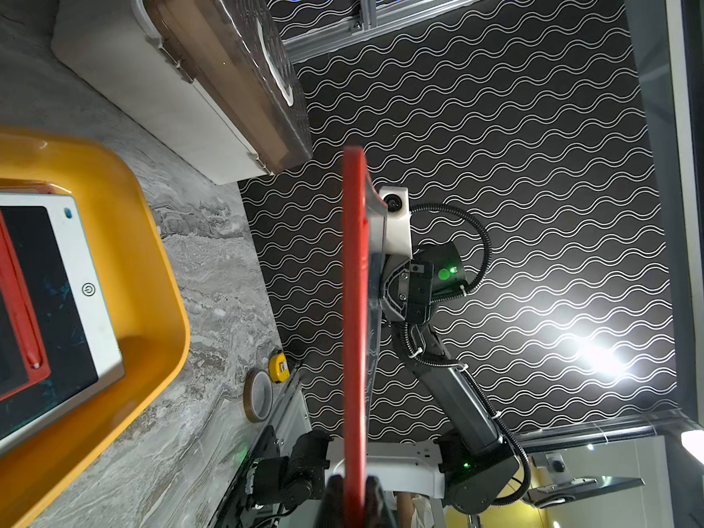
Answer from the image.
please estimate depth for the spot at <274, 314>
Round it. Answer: 78 centimetres
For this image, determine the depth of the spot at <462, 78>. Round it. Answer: 64 centimetres
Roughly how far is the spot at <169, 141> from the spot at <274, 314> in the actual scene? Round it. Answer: 45 centimetres
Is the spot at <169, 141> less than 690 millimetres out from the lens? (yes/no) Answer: Yes
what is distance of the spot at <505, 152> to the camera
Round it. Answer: 65 centimetres
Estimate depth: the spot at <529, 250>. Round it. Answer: 67 centimetres
